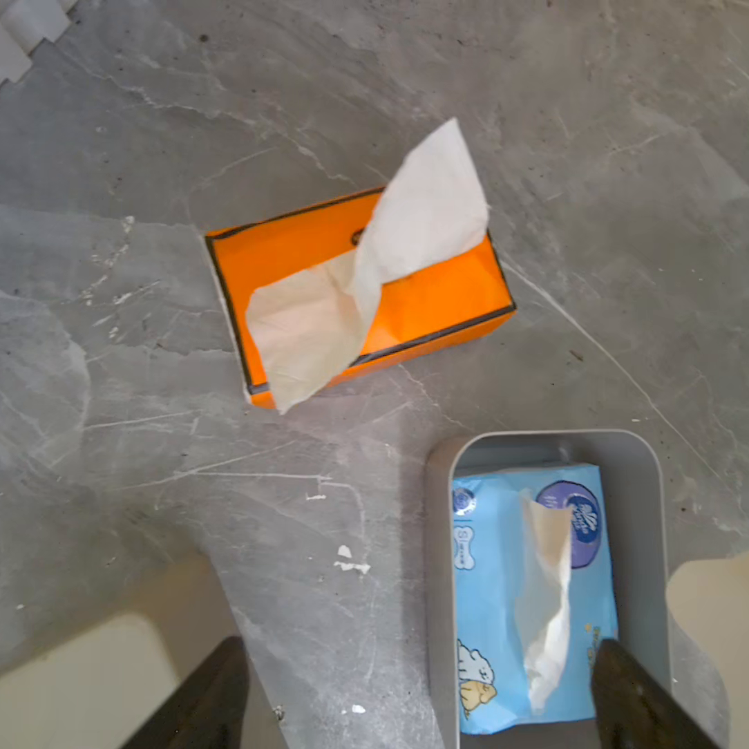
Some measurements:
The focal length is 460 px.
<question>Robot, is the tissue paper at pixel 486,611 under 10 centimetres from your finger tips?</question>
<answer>nope</answer>
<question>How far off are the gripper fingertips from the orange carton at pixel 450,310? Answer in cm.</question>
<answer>roughly 18.4 centimetres</answer>
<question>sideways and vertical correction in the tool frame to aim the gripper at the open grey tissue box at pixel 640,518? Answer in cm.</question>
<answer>It's 13.2 centimetres to the right and 8.9 centimetres down in the gripper's frame.</answer>
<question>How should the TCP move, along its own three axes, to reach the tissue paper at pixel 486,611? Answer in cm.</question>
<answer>The TCP reaches the tissue paper at pixel 486,611 after a tool-frame translation of 4.1 centimetres to the right, 12.3 centimetres down and 11.7 centimetres forward.</answer>
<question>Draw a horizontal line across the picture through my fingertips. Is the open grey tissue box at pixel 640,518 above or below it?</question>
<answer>In the picture, the open grey tissue box at pixel 640,518 is above the fingertips.</answer>
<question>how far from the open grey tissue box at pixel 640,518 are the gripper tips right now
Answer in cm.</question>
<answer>I'd put it at 21.8 centimetres.</answer>
